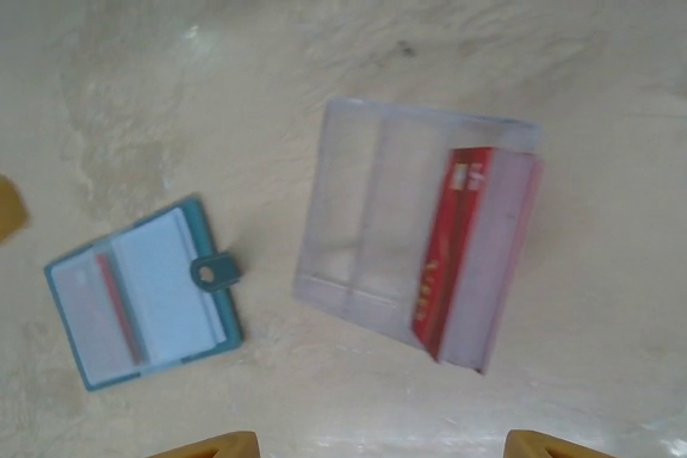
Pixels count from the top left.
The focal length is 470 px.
Give the along-axis distance from the fingertip plane to the case. (in cm) A rough figure will do.
19

How far in front of the end effector tip, along its axis, is the red card at 451,251? (in cm) A rough figure will do.
11

Should the TCP slide left or right to align with the reddish card at 117,308?
left

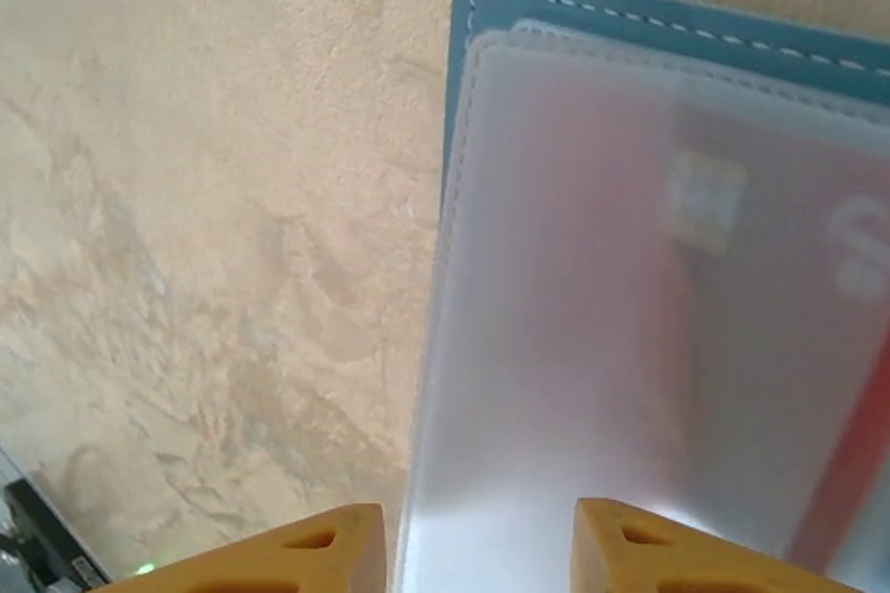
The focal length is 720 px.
Give the along-axis distance from the fingertip plane to the card holder at 627,43. (in cm) A rough figure will do.
2

Should the TCP slide left or right to align with the card holder at 627,43?
right

